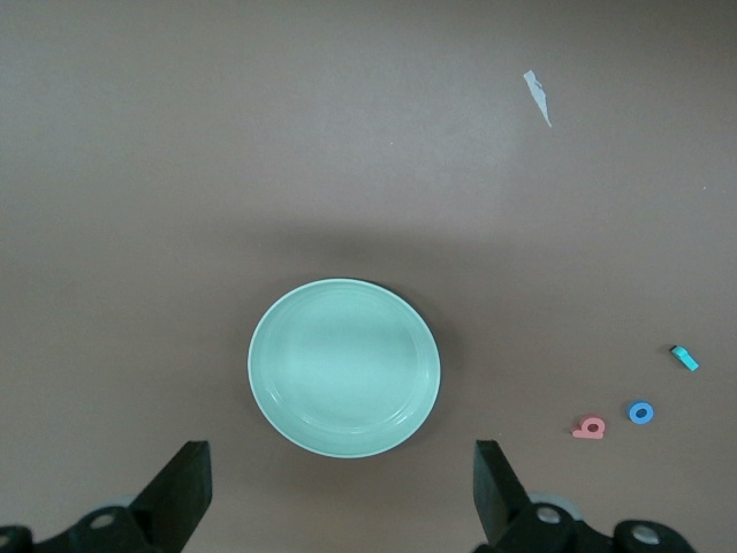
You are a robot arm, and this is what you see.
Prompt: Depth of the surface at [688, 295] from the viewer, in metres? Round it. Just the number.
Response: 0.44

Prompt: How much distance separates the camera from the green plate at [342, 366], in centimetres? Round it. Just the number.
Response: 48

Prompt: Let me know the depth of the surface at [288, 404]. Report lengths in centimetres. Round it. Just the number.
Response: 49

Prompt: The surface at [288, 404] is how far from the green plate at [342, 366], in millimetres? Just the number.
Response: 74

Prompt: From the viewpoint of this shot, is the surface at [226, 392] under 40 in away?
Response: Yes.

